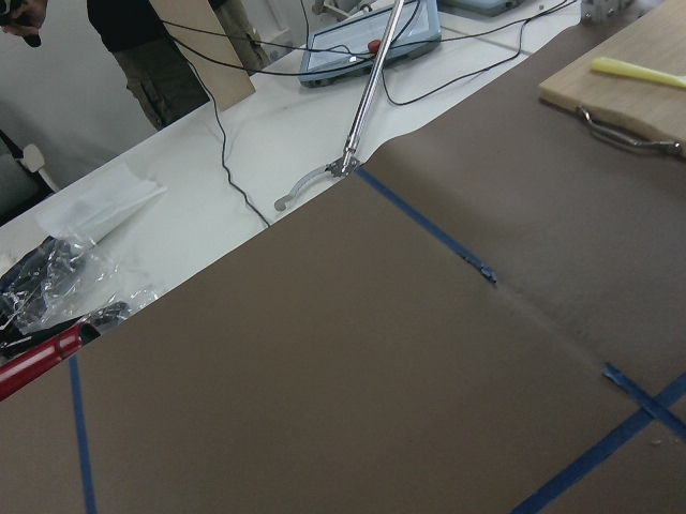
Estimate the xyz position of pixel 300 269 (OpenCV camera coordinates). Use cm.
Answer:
(-4.6, 1.0, 52.9)

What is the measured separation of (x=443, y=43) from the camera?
0.965 meters

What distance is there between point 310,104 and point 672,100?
0.658 metres

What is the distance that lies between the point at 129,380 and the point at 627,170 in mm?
527

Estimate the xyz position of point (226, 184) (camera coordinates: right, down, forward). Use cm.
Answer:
(-21.1, -13.6, 89.9)

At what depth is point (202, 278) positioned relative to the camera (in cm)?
57.5

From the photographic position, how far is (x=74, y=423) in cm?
49.7

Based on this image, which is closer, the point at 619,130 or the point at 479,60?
the point at 619,130

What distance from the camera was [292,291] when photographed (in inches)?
20.11

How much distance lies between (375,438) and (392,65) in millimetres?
787

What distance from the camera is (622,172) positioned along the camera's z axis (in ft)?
1.516

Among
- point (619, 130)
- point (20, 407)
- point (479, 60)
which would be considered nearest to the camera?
point (619, 130)

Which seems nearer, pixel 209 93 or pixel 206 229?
pixel 206 229

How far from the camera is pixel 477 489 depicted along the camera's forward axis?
331mm

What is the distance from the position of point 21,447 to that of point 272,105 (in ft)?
2.513

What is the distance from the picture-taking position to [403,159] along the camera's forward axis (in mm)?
588

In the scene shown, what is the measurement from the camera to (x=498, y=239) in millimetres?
462

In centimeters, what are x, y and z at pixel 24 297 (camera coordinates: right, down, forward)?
(-49.7, 5.8, 77.3)

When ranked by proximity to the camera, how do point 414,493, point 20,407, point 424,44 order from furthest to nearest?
1. point 424,44
2. point 20,407
3. point 414,493

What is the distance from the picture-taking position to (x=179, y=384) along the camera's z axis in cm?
48.3

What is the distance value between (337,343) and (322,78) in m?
0.706

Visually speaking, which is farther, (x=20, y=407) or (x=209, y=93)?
(x=209, y=93)

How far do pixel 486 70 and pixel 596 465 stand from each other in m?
0.710
